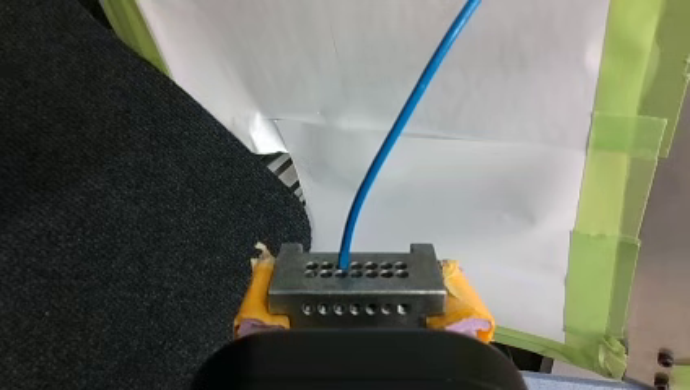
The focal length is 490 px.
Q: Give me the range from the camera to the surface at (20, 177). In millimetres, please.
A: Approx. 371 mm
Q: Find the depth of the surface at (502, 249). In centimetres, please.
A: Approx. 38.9 cm
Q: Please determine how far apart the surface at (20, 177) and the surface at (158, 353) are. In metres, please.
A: Approx. 0.169 m
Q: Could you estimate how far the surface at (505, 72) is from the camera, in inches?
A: Approx. 12.1 in
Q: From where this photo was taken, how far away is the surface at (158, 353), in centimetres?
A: Approx. 37.5 cm
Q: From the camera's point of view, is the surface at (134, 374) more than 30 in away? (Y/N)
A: N
